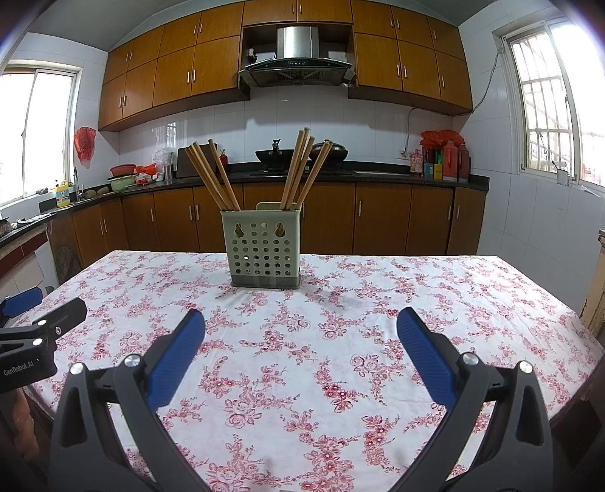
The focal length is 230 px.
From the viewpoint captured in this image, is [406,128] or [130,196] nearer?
[130,196]

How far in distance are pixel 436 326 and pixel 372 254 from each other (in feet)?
4.627

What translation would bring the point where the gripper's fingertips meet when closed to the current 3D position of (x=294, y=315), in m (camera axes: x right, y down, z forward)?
(-0.011, 0.067, 0.214)

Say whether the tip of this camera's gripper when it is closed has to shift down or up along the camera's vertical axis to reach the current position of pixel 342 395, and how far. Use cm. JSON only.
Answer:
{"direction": "down", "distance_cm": 11.9}

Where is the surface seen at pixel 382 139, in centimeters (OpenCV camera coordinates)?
(74.7, -98.8, 189.4)

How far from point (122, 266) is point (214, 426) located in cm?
51.9

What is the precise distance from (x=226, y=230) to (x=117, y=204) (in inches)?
72.18

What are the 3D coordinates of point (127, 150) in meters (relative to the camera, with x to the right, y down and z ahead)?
(-1.981, -1.104, 1.926)

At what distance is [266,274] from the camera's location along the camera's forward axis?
0.412 m

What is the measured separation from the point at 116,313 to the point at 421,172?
89.29 inches

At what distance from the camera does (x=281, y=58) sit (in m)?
1.269

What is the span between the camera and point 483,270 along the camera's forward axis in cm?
46.7

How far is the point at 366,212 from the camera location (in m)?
1.561

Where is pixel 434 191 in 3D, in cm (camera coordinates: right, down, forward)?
(98.5, -40.9, 148.6)

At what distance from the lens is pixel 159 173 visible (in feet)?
6.333

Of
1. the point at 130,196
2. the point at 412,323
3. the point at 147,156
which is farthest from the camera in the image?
the point at 147,156

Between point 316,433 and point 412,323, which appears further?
point 316,433

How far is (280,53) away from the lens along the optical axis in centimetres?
138.5

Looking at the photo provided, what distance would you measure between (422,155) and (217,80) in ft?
6.231

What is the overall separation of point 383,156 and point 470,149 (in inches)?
34.65

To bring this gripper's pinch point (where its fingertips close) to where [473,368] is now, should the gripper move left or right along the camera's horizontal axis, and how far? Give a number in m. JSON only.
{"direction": "right", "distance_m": 0.060}

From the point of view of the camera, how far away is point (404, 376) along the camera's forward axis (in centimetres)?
22.0

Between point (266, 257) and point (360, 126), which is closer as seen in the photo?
point (266, 257)

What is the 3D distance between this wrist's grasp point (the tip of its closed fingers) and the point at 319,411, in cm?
13.9

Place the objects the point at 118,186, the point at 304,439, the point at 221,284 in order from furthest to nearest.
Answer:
the point at 118,186 > the point at 221,284 > the point at 304,439

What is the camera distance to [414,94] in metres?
1.435

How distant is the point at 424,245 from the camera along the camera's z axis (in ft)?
5.348
